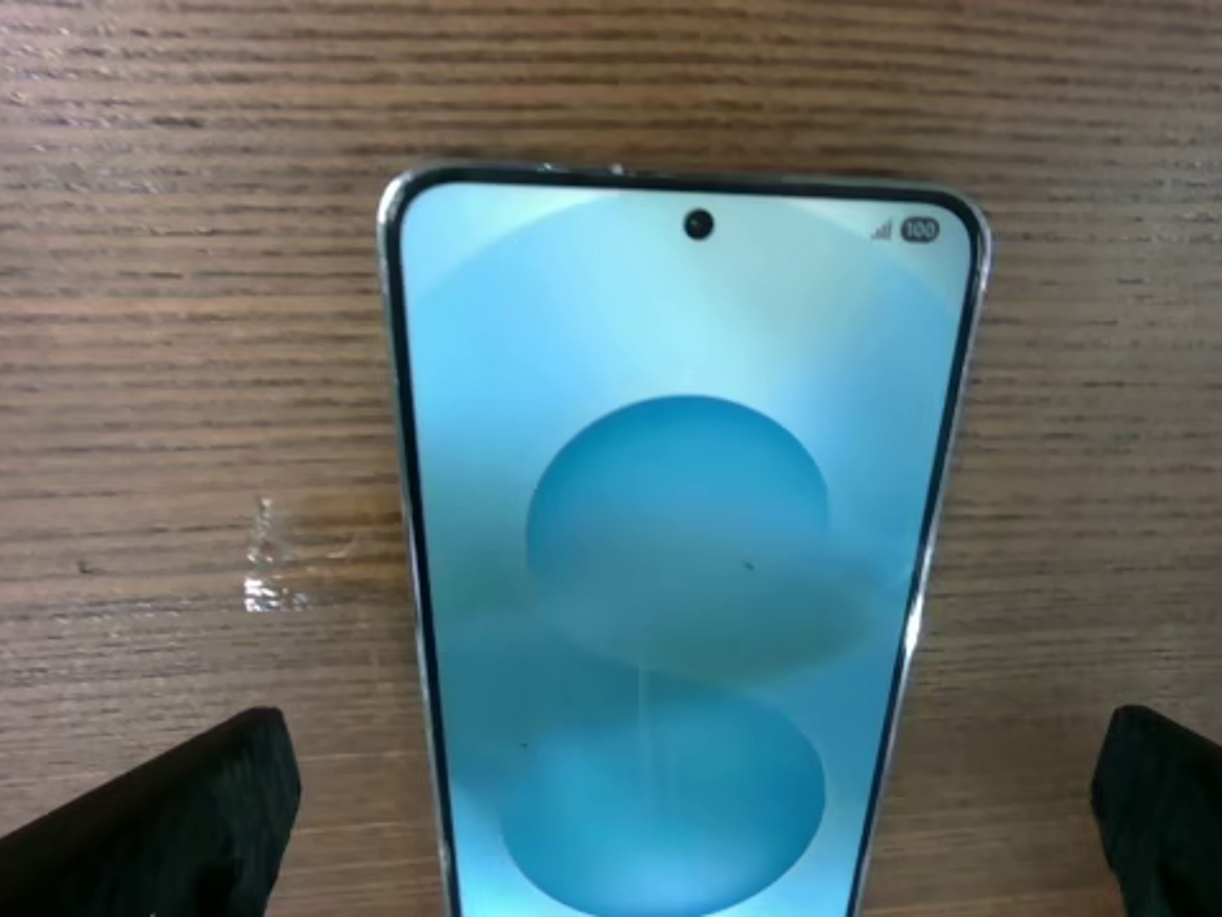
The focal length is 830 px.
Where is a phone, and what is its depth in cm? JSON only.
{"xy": [681, 340], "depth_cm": 9.8}
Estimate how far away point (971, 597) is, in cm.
13.1
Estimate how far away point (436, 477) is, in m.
0.101
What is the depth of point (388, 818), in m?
0.132
